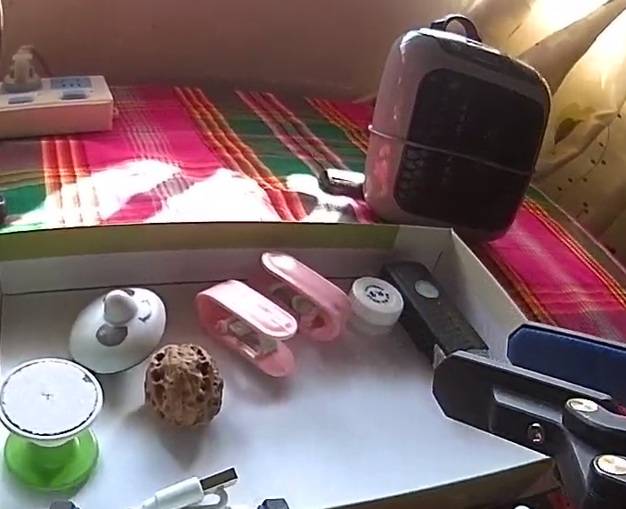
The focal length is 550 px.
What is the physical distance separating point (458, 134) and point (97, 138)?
0.843 ft

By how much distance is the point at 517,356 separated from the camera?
7.12 inches

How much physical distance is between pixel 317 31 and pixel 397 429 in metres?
0.479

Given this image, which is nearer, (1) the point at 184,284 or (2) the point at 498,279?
(1) the point at 184,284

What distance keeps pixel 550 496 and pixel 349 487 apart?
0.104 m

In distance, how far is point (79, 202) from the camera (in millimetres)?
302

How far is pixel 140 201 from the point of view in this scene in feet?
1.037

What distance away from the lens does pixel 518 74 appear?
0.327 metres

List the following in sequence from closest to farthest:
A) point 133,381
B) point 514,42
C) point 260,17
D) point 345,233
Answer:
point 133,381 < point 345,233 < point 260,17 < point 514,42

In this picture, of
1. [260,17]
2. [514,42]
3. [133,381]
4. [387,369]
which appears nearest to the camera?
[133,381]

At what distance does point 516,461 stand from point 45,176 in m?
0.313

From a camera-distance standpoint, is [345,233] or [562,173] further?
[562,173]

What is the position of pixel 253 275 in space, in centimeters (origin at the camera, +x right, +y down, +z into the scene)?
(-3.0, 1.1, 27.4)

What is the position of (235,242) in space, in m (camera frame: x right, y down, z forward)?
(-0.036, -0.006, 0.260)

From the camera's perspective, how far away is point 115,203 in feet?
1.014

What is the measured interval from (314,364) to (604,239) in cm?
68.5

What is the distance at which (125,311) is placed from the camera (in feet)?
0.659

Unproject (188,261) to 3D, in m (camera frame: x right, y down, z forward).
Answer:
(-0.059, 0.003, 0.256)

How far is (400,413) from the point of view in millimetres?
232

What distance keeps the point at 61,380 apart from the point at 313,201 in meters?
0.238

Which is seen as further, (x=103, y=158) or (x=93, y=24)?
(x=93, y=24)

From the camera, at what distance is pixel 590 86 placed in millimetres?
642

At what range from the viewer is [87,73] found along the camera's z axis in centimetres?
51.2
